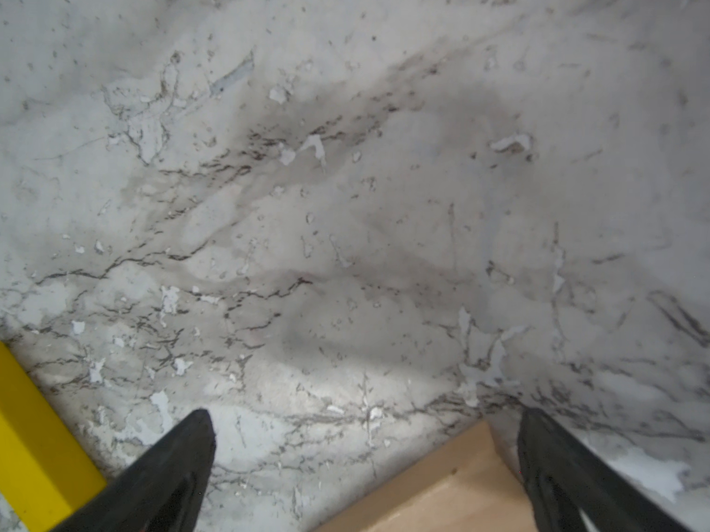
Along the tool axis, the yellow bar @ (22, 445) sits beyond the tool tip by 19 mm.
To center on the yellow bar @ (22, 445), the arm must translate left.
